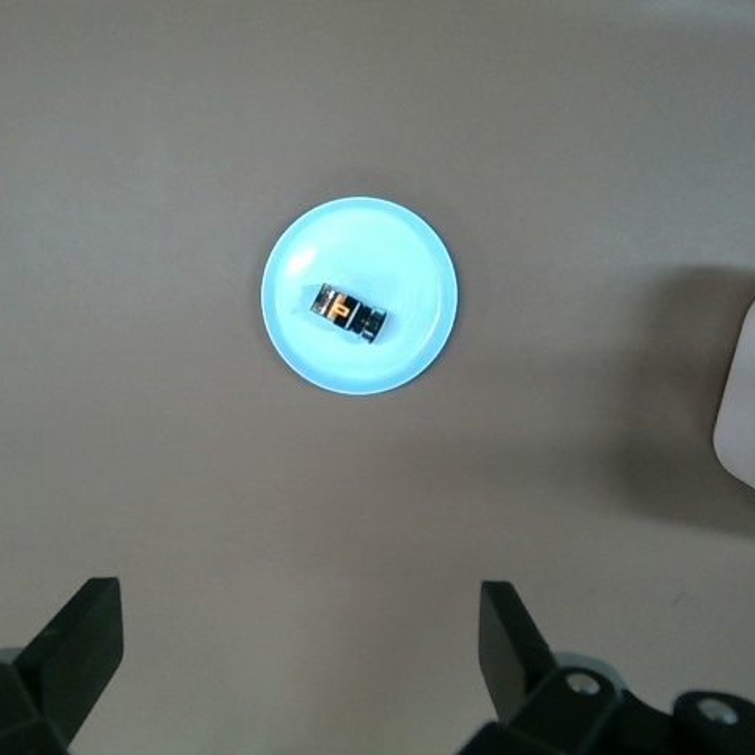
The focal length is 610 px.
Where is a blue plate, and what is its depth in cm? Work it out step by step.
Pixel: (419, 260)
Opposite edges: (289, 366), (429, 225)
Size in the image = sqrt((429 - 289)^2 + (366 - 225)^2) = 199 px
Real size: about 18.8 cm
Depth = focal length * real size / size in the image = 610 * 18.8 / 199 = 57.6 cm
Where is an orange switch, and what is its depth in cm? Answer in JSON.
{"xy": [349, 309], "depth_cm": 56.2}
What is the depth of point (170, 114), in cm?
58.0
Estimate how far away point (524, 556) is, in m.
0.629
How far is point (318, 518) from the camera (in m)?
0.632
